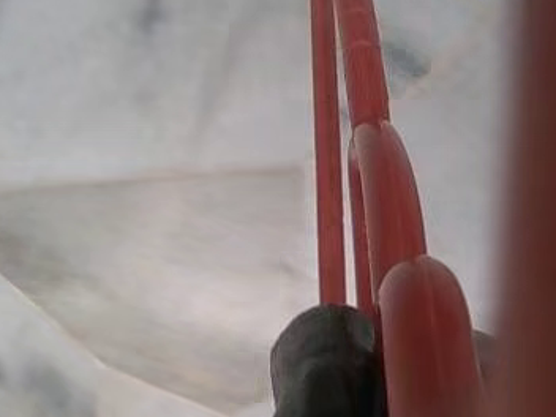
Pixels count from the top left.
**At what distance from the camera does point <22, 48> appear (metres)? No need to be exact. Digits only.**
0.70

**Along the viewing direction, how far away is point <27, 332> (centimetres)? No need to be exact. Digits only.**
76

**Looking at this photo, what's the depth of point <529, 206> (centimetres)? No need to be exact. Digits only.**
17

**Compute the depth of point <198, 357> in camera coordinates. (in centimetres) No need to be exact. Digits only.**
73

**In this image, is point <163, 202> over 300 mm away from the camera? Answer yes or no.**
Yes.

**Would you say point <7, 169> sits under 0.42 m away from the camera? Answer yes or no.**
No.

